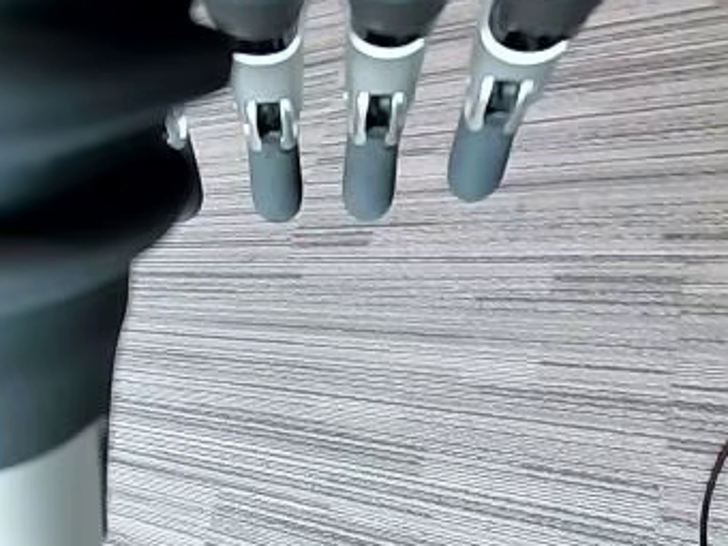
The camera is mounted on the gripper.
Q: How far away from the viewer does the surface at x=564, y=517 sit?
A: Depth: 61.1cm.
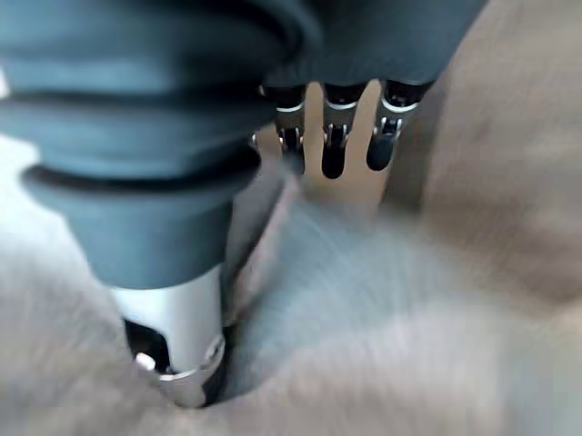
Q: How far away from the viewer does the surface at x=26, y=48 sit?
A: Depth: 4.4cm.
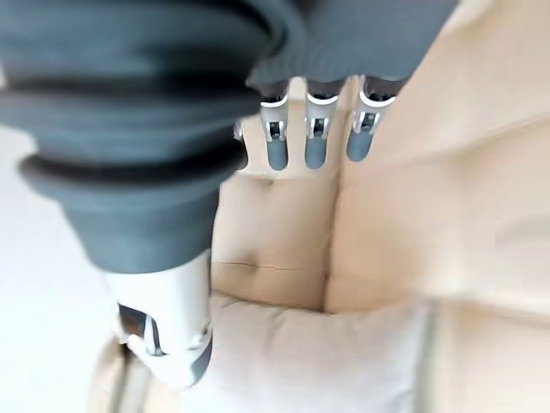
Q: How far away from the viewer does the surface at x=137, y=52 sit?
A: Depth: 4.5cm.
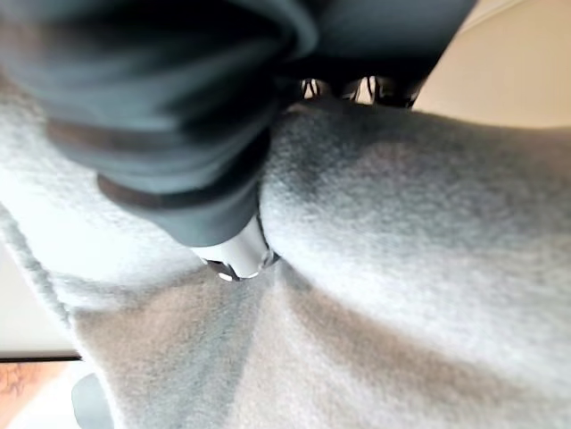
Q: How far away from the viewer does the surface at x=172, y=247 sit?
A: Depth: 9.6cm.
